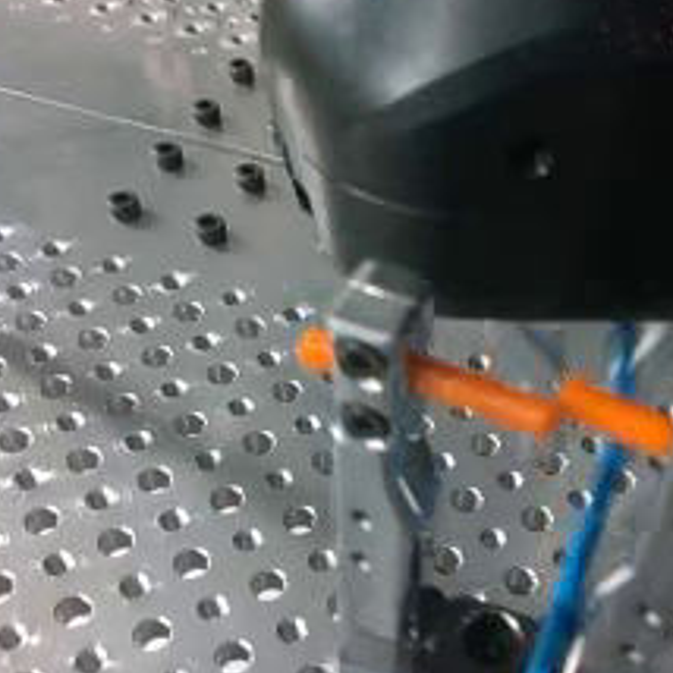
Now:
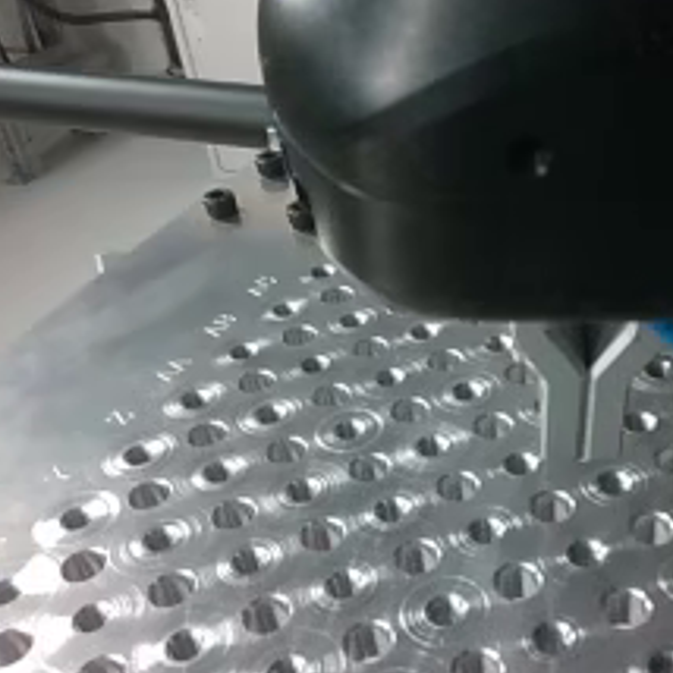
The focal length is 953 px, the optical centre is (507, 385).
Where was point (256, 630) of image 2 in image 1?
out of view
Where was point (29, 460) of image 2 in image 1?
out of view
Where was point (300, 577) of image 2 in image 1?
out of view
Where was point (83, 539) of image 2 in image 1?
out of view
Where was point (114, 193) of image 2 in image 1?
out of view
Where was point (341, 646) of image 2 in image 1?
out of view
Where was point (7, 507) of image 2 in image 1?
out of view
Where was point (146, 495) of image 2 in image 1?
out of view
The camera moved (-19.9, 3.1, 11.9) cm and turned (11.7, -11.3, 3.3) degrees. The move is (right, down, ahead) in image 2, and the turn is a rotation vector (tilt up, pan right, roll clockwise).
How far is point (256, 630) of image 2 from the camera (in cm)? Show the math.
In image 1: out of view, so can't triangulate
Depth by eye ~ 16.5 cm
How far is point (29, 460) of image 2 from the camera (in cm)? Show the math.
In image 1: out of view, so can't triangulate
Depth by eye ~ 20.7 cm
